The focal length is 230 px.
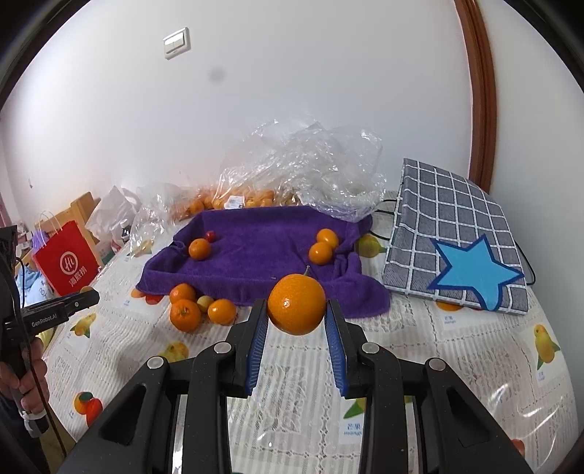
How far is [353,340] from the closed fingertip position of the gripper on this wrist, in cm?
5.1

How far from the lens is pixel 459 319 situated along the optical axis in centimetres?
21.6

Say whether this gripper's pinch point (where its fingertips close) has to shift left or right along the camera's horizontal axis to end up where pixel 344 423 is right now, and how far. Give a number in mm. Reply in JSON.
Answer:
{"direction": "right", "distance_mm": 43}

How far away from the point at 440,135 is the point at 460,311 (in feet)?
1.543

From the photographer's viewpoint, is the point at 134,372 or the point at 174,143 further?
the point at 174,143

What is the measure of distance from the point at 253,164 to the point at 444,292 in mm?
490

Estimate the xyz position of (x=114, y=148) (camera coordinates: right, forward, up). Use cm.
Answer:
(-68.7, 57.9, 37.9)

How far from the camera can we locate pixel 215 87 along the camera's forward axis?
0.458 meters

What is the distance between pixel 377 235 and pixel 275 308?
1.054ft

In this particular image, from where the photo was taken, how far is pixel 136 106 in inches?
19.15

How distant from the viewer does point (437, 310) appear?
23.6cm

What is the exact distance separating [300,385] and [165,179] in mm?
728

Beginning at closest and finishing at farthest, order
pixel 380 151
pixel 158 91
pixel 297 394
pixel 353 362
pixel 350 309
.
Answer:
pixel 353 362 → pixel 297 394 → pixel 350 309 → pixel 380 151 → pixel 158 91

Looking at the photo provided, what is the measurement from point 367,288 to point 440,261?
0.133 meters

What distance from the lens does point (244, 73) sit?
0.433m

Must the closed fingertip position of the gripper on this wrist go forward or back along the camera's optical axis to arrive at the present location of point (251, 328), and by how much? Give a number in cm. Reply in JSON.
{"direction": "back", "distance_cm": 4.1}

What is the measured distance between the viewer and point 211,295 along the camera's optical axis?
0.295 m

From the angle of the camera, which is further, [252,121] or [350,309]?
[252,121]

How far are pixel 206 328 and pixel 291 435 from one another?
0.573 ft

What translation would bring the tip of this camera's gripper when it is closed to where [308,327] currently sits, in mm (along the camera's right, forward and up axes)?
(5, -20, -4)

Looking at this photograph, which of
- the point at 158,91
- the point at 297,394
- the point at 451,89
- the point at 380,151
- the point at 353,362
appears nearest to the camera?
the point at 353,362

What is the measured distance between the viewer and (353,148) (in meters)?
0.345

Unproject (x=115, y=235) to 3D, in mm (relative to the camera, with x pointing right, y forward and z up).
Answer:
(-602, 571, 43)

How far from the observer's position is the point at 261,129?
1.380 feet

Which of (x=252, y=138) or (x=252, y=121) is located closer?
(x=252, y=138)

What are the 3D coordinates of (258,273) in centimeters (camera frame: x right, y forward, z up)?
(-5.6, 33.7, -3.8)

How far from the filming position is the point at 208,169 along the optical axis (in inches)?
23.83
